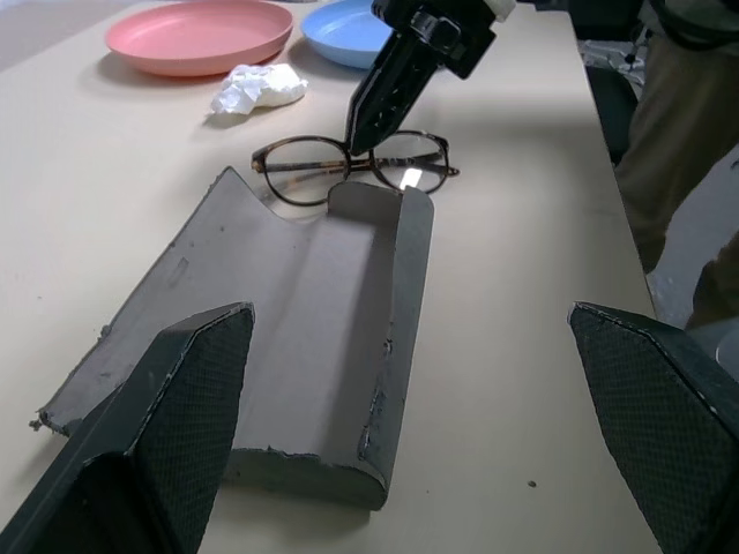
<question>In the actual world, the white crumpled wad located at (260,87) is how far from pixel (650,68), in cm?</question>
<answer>approximately 74.8 cm</answer>
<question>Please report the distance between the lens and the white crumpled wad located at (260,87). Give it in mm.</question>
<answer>approximately 369 mm</answer>
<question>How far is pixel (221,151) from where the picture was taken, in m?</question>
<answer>approximately 0.344 m</answer>
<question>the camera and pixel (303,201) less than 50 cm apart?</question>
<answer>yes</answer>
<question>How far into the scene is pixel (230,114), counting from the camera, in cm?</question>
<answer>approximately 38.9 cm</answer>
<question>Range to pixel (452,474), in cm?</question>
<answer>approximately 16.4 cm</answer>
